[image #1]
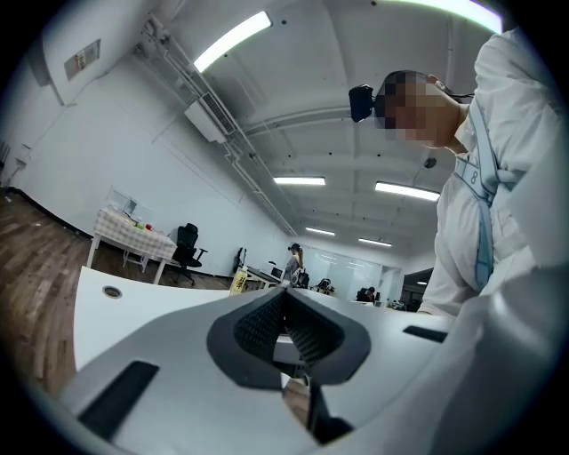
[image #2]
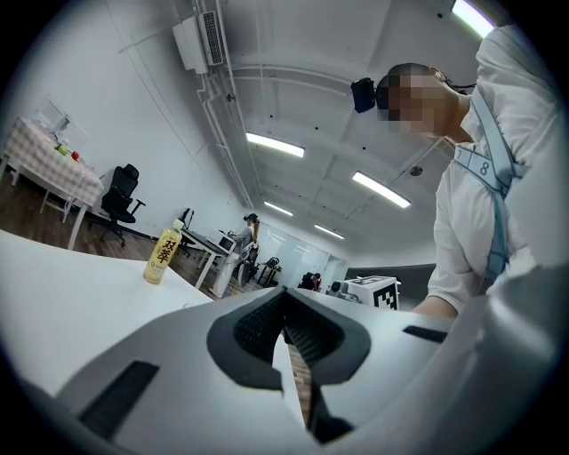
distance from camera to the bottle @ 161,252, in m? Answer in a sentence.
It's 0.31 m away.

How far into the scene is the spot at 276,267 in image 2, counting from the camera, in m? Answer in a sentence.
Its depth is about 4.79 m.

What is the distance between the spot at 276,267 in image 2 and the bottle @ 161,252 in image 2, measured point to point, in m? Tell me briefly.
~4.74 m

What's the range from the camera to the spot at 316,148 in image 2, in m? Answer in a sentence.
The camera is 2.83 m from the spot at 316,148 in image 2.

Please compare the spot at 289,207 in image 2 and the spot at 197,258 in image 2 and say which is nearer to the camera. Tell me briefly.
Looks like the spot at 197,258 in image 2.

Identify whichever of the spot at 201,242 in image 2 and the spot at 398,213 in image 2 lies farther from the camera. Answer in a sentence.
That's the spot at 398,213 in image 2.

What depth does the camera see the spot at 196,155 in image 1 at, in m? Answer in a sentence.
I'd say 2.43 m.

